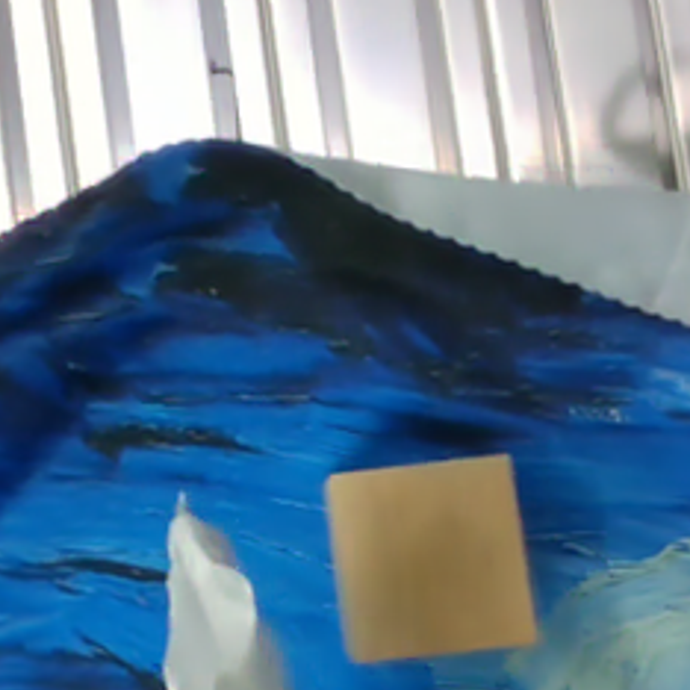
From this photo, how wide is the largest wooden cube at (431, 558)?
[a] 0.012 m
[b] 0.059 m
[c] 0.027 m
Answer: [b]
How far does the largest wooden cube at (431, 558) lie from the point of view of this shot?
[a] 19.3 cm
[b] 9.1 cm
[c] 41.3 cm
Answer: [c]
